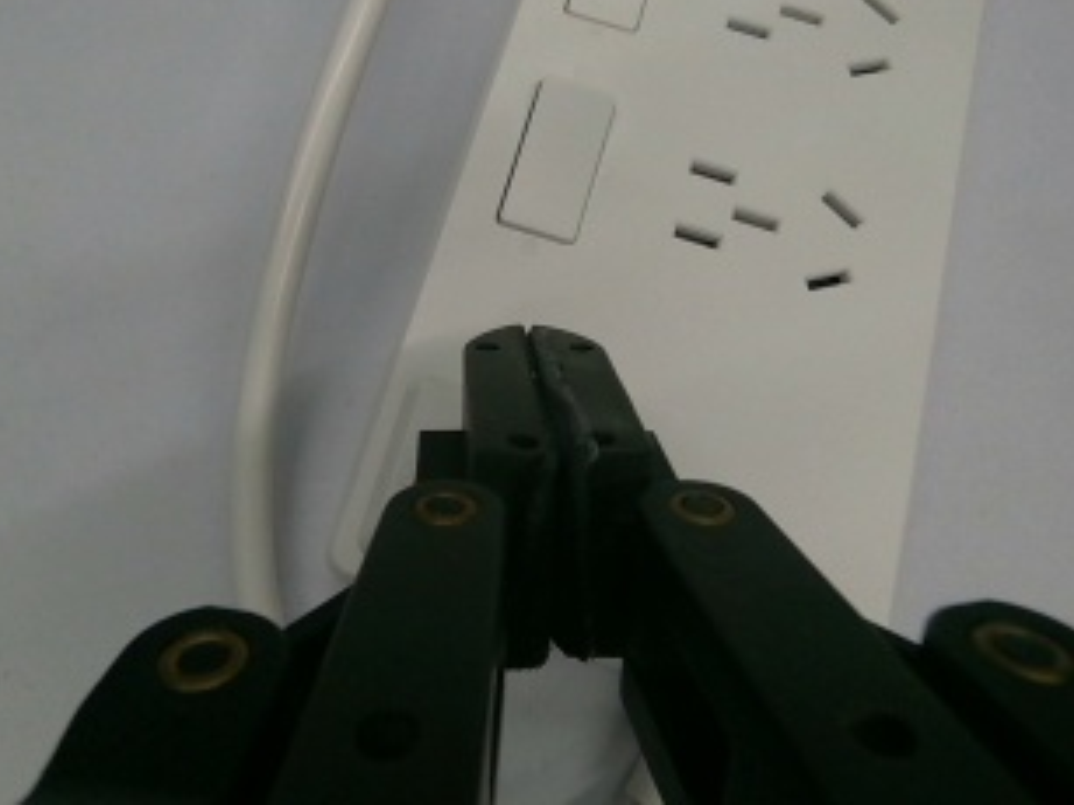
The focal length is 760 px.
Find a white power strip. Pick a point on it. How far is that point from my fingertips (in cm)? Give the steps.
Where the fingertips would meet: pixel (544, 429), depth ≈ 11.2 cm
White power strip: pixel (704, 201), depth ≈ 13.1 cm
Ahead = object depth - fingertip depth = 13.1 - 11.2 = 1.9 cm
Right of the fingertips ≈ 2.9 cm
Down from the fingertips ≈ -3.8 cm
Straight-line distance = √(ahead² + right² + down²) = √(1.9² + 2.9² + (-3.8)²) = 5.1 cm
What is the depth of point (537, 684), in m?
0.133
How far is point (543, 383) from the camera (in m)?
0.092
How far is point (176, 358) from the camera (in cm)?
14.4
